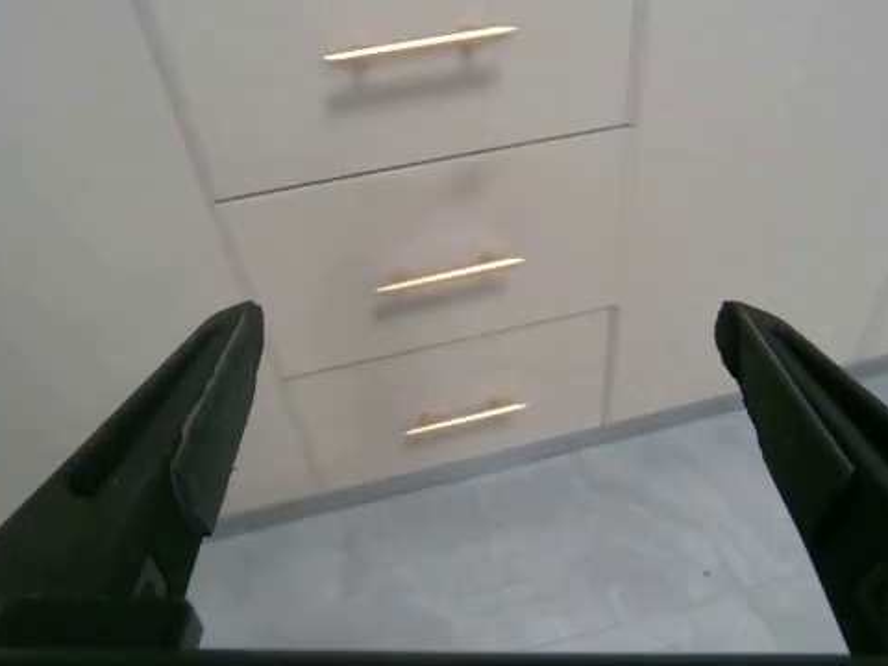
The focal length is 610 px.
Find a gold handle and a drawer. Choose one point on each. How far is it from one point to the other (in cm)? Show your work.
Gold handle: pixel (474, 36), depth ~ 51.2 cm
Drawer: pixel (300, 119), depth ~ 53.1 cm
Offset across the image ~ 16.5 cm
Depth offset = 53.1 - 51.2 = 1.9 cm
Distance = sqrt(offset across the image**2 + depth offset**2) = sqrt(16.5**2 + 1.9**2) = 16.6 cm
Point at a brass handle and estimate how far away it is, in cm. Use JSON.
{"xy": [433, 424], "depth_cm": 81.7}
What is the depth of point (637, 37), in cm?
55.9
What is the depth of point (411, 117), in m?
0.55
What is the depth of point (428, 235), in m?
0.63
